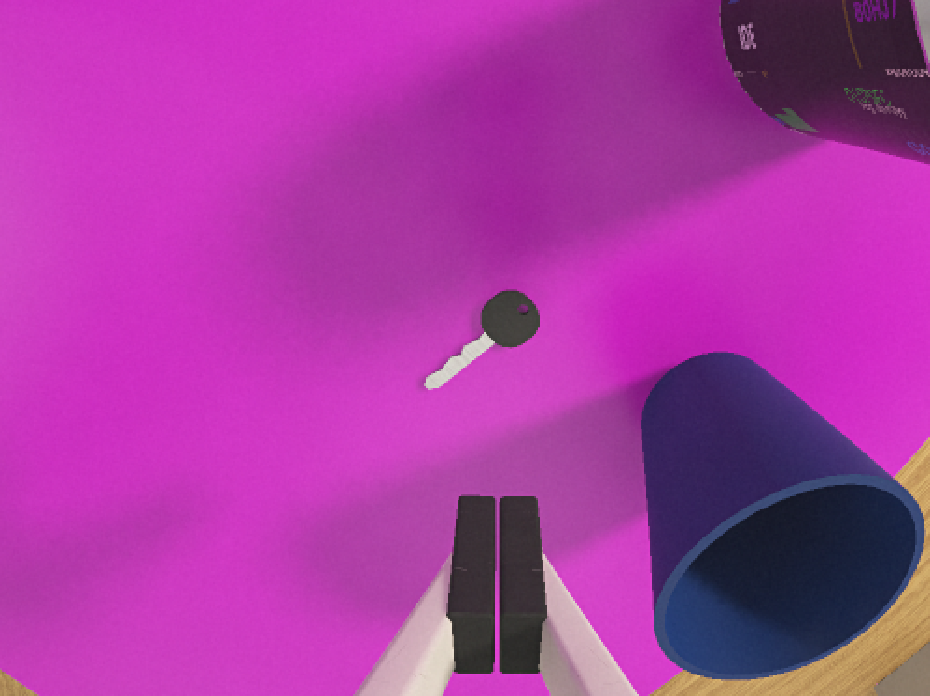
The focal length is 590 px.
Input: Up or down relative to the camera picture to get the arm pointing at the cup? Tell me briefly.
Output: Down, toward the cup.
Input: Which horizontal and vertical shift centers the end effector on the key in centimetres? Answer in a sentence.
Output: Shift it 0.1 cm to the left and 1.2 cm up.
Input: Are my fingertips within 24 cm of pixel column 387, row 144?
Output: yes
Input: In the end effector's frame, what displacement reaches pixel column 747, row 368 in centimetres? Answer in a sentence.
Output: I'd say 8.6 cm to the right, 0.5 cm up and 7.3 cm forward.
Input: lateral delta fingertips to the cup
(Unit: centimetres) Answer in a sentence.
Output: It comes to 10.0 cm to the right.
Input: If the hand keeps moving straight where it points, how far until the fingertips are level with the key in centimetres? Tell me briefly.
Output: 9.1 cm.
